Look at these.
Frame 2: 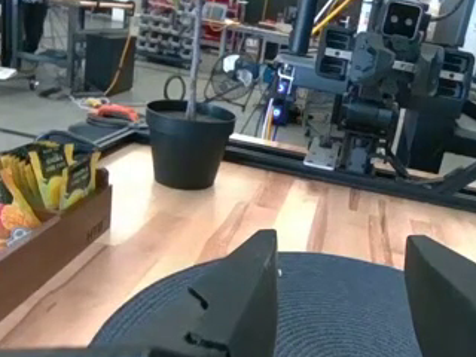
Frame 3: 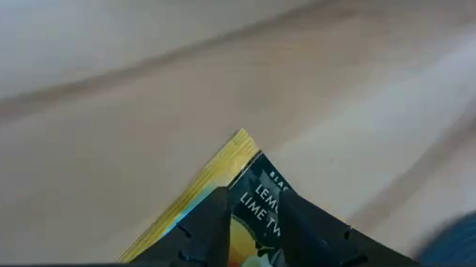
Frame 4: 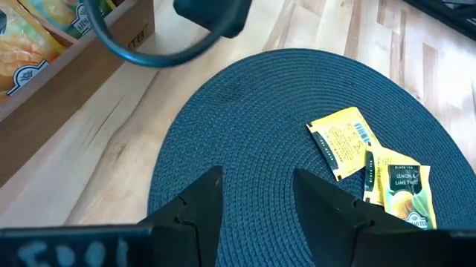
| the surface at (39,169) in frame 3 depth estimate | 0.075 m |
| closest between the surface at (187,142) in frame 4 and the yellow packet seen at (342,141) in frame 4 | the surface at (187,142) in frame 4 |
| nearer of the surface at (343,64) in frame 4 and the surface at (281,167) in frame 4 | the surface at (281,167) in frame 4 |
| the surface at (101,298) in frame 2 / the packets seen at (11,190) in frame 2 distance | 0.116 m |
